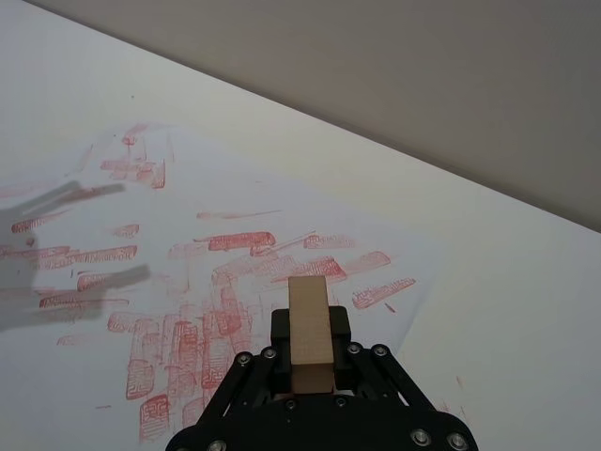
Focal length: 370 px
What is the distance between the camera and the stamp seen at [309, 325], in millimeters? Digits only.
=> 152
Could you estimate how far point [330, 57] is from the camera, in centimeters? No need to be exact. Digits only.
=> 33
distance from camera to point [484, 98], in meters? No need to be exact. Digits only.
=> 0.28
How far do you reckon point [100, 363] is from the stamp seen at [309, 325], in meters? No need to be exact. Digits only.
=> 0.11
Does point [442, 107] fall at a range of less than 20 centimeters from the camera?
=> no
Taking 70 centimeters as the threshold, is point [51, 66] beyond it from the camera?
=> no
